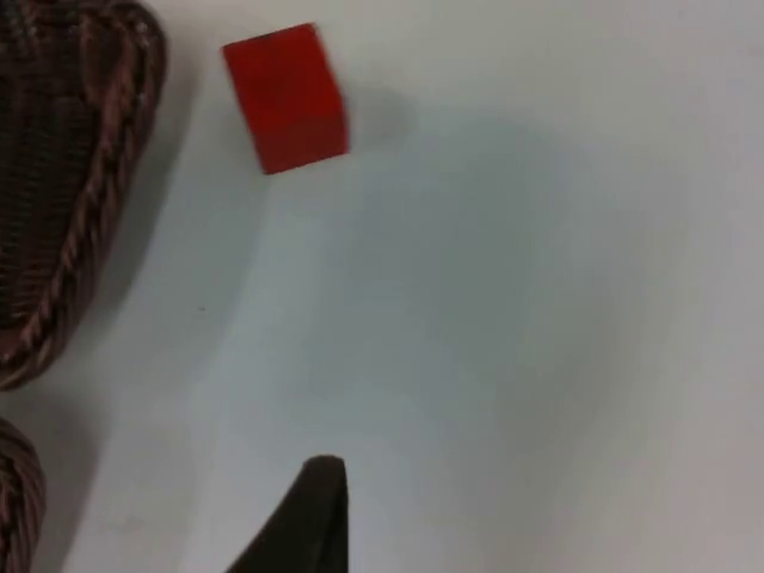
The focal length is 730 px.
Q: Does the width of the red cube at pixel (290, 98) exceed 6.7 cm? Answer yes or no.
A: no
Q: How long is the red cube at pixel (290, 98), as best you can tell, in centimetres?
A: roughly 6.5 cm
Q: Please report the distance between the lens and the red cube at pixel (290, 98). In centimetres, please.
A: roughly 34.9 cm
